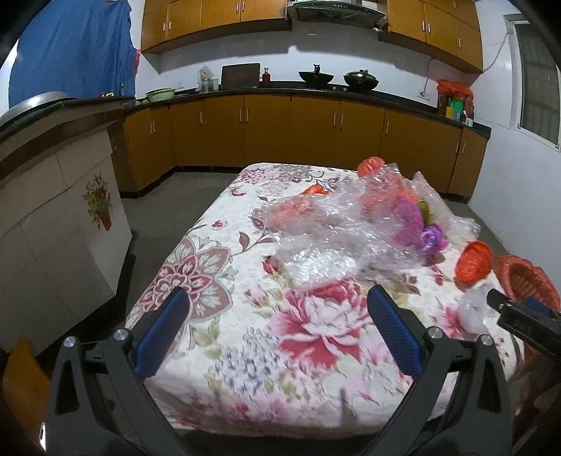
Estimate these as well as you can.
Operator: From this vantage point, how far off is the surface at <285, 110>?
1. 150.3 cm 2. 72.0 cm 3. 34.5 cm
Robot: 1. 150.3 cm
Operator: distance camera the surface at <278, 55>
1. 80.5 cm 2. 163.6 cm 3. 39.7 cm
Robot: 2. 163.6 cm
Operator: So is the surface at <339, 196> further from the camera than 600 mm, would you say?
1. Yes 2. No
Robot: 2. No
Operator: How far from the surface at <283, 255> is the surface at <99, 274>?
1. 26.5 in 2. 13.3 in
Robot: 1. 26.5 in
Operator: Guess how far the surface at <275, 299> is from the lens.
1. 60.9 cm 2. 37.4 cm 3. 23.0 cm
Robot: 3. 23.0 cm
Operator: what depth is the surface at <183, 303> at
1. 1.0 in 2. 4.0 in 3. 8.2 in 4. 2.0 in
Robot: 2. 4.0 in
